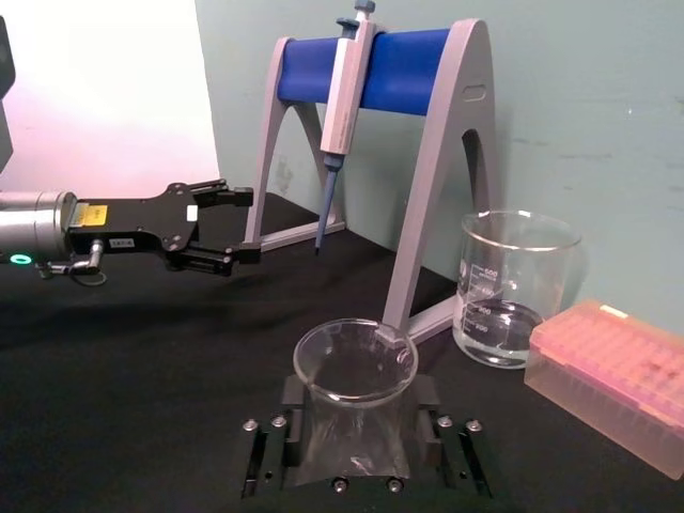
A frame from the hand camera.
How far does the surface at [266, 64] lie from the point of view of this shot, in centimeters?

74.7 centimetres

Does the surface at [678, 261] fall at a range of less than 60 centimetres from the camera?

yes

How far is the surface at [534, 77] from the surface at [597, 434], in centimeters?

29.5 centimetres

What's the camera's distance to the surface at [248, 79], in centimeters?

81.5 centimetres

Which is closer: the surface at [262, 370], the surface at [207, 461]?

the surface at [207, 461]

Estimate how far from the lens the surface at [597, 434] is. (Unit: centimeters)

29.9 centimetres

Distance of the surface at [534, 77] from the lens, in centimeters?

36.9 centimetres

